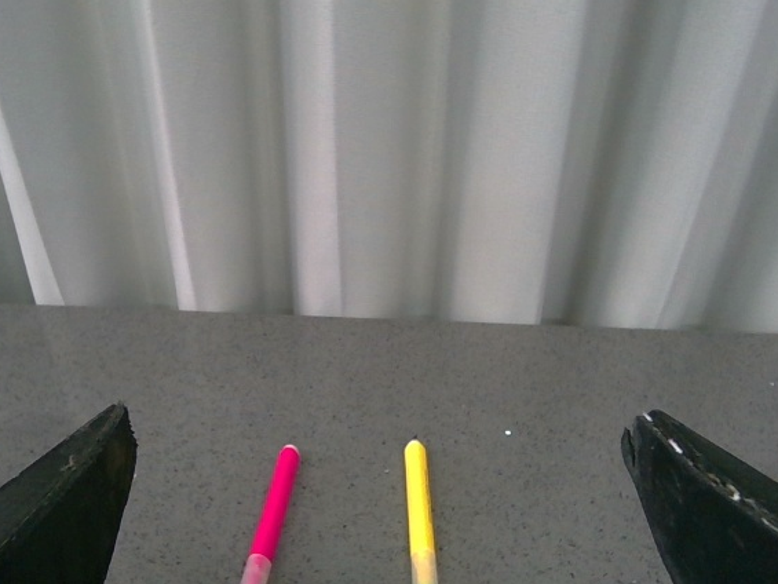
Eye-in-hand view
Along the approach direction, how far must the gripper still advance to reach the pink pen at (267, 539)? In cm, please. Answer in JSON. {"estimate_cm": 17.3}
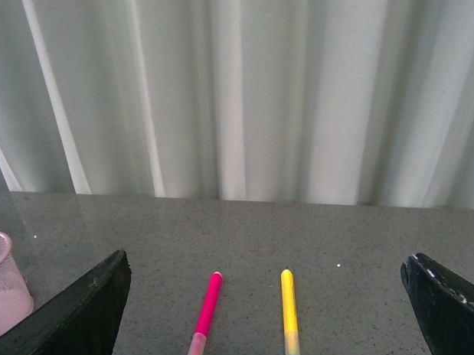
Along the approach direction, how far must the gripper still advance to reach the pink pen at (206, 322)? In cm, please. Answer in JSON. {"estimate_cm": 17.6}
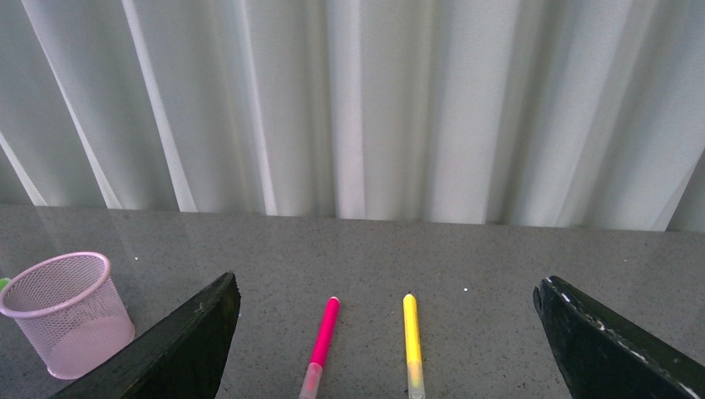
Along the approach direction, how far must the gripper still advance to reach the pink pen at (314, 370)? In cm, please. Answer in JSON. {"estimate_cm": 15.3}
